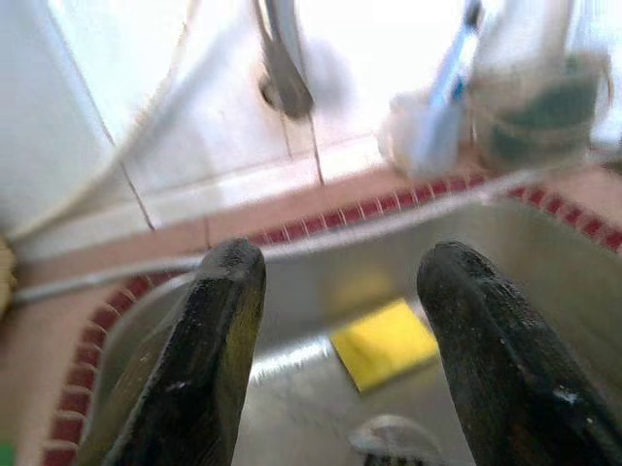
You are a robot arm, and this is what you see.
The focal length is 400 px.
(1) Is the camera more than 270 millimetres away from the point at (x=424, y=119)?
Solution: Yes
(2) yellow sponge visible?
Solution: Yes
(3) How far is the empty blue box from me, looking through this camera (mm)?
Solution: Not visible
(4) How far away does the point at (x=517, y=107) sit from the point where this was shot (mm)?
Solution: 341 millimetres
